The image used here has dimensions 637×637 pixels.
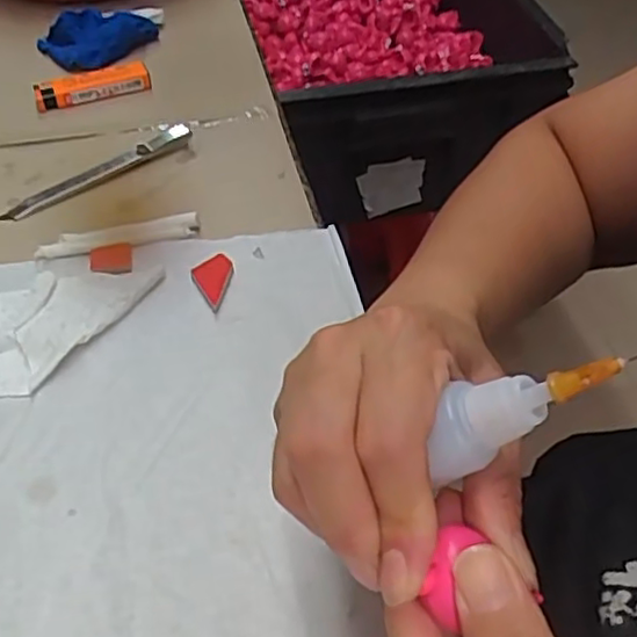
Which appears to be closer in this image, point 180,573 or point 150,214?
point 180,573

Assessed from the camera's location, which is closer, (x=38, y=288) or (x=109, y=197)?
(x=38, y=288)

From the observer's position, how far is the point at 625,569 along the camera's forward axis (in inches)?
11.56

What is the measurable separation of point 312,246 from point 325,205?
36.4 centimetres

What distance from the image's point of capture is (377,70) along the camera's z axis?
32.19 inches

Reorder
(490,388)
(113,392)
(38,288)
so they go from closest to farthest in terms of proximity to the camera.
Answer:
(490,388), (113,392), (38,288)

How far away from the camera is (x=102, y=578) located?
28.3cm

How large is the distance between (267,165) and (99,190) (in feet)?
0.35

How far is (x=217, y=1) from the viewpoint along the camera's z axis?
0.63m

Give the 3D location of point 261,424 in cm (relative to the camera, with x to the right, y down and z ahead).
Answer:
(-2.5, 4.7, 32.7)

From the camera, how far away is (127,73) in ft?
1.71

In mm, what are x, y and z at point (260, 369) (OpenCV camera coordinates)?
(-28, 24, 353)

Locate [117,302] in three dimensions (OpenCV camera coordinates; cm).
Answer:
(-10.4, -0.8, 37.9)

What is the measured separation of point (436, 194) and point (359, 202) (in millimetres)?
84

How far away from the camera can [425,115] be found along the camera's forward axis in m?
0.70

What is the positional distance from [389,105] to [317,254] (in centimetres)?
32.6

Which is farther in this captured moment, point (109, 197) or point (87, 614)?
point (109, 197)

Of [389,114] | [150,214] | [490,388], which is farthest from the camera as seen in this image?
[389,114]

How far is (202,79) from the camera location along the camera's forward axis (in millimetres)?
566

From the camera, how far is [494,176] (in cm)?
36.9

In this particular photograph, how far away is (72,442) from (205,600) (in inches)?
3.84

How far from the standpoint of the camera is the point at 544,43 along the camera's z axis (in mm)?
1032

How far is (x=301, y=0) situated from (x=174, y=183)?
0.49 metres
